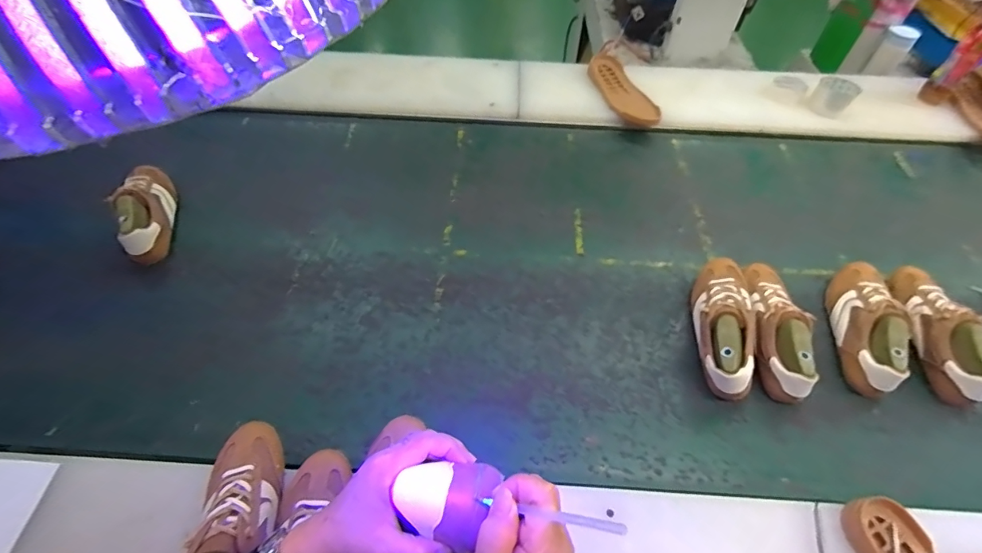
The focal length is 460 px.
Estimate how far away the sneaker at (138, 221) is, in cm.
91.9
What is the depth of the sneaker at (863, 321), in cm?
77.9
